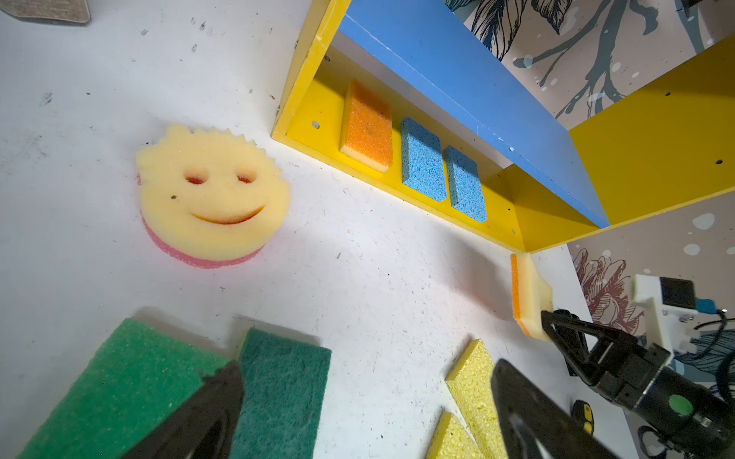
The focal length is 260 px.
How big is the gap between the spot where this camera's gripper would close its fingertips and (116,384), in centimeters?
14.8

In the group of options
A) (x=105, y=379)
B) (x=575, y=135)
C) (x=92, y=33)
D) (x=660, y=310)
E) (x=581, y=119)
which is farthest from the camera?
(x=581, y=119)

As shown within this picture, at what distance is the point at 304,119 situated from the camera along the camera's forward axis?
30.6cm

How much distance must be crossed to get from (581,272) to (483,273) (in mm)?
499

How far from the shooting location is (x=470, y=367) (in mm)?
304

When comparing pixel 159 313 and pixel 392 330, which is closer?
pixel 159 313

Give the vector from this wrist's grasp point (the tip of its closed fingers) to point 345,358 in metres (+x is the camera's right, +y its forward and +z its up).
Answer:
(-0.019, 0.145, -0.066)

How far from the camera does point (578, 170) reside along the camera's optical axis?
0.429 meters

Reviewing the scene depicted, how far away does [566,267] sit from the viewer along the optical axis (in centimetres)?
62.9

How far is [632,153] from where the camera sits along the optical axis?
415mm

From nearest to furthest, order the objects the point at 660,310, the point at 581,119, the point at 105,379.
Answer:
the point at 105,379 < the point at 660,310 < the point at 581,119

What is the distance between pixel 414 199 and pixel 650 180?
0.362 metres

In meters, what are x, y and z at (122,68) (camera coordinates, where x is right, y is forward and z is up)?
(-0.211, 0.224, 0.126)

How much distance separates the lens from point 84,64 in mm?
208

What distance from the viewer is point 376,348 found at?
26.1cm

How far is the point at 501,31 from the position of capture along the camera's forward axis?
516mm

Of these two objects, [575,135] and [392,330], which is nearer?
[392,330]

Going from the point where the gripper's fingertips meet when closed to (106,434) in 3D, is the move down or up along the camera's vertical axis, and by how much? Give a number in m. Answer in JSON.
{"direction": "down", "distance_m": 0.051}

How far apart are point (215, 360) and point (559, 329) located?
0.374m

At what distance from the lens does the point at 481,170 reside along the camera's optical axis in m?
0.530

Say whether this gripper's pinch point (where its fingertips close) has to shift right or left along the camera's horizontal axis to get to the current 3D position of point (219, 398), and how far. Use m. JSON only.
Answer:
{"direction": "left", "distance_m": 0.045}

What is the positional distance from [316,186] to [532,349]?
0.420 m

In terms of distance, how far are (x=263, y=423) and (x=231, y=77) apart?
1.010 ft

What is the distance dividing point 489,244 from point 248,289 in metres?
0.407

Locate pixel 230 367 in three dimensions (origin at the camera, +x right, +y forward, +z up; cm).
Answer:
(-4.6, 8.7, -4.6)

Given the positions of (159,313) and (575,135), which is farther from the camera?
(575,135)

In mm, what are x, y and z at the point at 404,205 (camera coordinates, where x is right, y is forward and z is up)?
(56, 371, 25)
